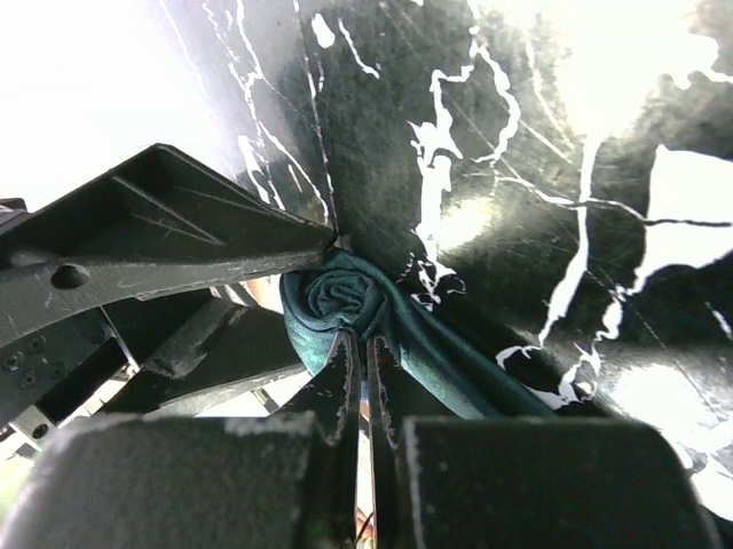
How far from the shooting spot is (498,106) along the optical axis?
73 mm

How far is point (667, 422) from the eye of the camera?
0.09 metres

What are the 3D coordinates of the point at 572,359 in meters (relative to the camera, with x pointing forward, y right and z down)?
(0.097, 0.043, 0.017)

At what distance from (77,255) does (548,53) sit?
0.12 metres

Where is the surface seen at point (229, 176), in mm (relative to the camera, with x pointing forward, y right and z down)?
(221, -70, -51)

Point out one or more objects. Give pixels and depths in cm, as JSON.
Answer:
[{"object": "small coil", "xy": [338, 300], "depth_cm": 14.7}]

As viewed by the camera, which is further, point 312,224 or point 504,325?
point 312,224

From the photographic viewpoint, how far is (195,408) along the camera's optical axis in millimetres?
188

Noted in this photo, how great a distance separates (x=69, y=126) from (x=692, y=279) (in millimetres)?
803

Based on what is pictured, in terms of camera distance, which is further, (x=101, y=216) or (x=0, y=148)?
(x=0, y=148)

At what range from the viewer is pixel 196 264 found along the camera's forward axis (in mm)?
118

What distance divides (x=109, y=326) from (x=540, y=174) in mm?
166

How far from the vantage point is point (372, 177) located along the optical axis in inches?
4.60

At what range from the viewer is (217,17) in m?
0.13

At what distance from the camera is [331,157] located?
0.419 feet

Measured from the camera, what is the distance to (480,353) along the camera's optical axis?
0.12 metres

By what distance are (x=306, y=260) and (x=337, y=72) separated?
0.161 feet

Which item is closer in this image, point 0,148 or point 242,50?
point 242,50
